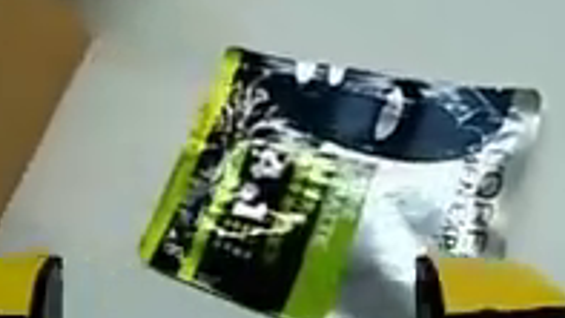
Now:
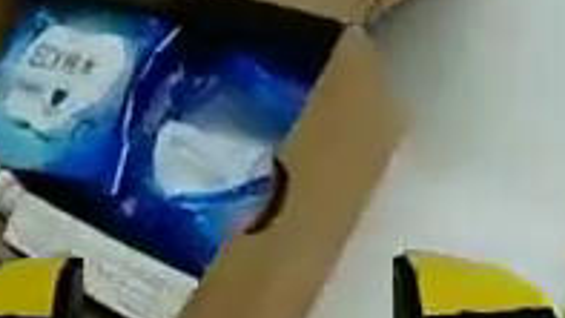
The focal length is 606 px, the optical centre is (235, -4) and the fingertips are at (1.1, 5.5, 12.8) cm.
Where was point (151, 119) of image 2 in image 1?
out of view
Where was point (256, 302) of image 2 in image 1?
out of view
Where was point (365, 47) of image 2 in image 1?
out of view
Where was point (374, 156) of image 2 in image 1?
[58, 52]
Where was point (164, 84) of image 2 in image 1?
out of view
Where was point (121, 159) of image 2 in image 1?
out of view
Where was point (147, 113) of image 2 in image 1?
out of view
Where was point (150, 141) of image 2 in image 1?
out of view
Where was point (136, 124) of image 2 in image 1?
out of view
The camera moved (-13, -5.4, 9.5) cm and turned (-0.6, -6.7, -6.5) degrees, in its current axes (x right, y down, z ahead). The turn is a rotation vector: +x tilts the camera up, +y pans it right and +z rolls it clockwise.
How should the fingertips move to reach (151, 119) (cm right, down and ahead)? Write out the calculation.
Match in image 1: out of view, so can't triangulate
Depth ≈ 30.1 cm
Right of the camera = (x - centre x) * depth / focal length = (151 - 235) * 30.1 / 606 = -4.2 cm
Down from the camera = (y - centre y) * depth / focal length = (119 - (-4)) * 30.1 / 606 = 6.1 cm
Offset = (right, down, depth) - fingertips = (-4.2, 6.1, 30.1) - (1.1, 5.5, 12.8) = (-5.3, 0.6, 17.3) cm
Is that point where the fingertips would close? no
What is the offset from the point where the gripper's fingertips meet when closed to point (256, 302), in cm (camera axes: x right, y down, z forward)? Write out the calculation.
Match in image 1: out of view, so can't triangulate
Depth ≈ 20.8 cm
Right of the camera ≈ 0.8 cm
Down from the camera ≈ 11.6 cm
Offset = (right, down, depth) - fingertips = (0.8, 11.6, 20.8) - (1.1, 5.5, 12.8) = (-0.3, 6.1, 8.0) cm
Is that point where the fingertips would close? no
